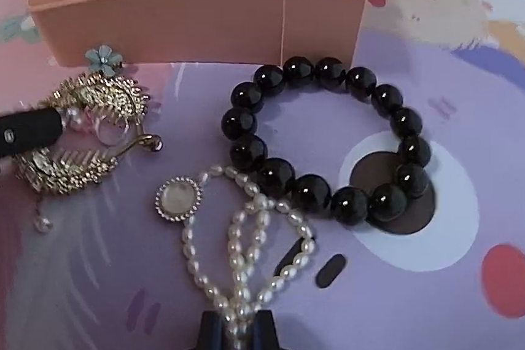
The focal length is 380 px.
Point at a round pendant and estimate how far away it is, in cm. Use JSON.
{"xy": [177, 198], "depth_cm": 15.4}
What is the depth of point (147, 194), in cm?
15.7
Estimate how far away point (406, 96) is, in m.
0.173
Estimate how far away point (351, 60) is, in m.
0.171
